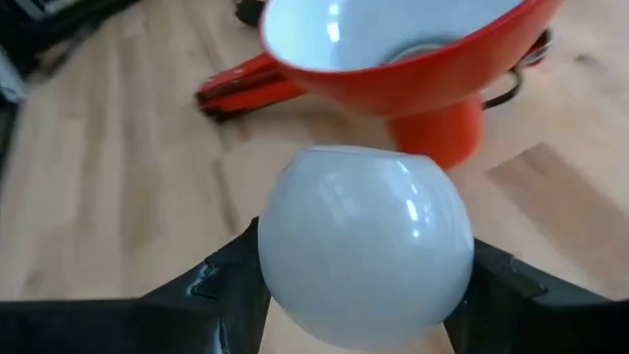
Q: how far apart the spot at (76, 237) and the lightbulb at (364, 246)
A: 30.7 centimeters
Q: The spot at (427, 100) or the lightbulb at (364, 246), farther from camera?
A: the spot at (427, 100)
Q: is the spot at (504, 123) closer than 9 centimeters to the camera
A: no
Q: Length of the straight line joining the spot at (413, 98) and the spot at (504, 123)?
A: 14.7 centimeters
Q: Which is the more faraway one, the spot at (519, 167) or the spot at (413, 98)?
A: the spot at (519, 167)
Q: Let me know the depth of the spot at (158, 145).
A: 31.4 centimeters
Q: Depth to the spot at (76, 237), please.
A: 28.2 centimeters
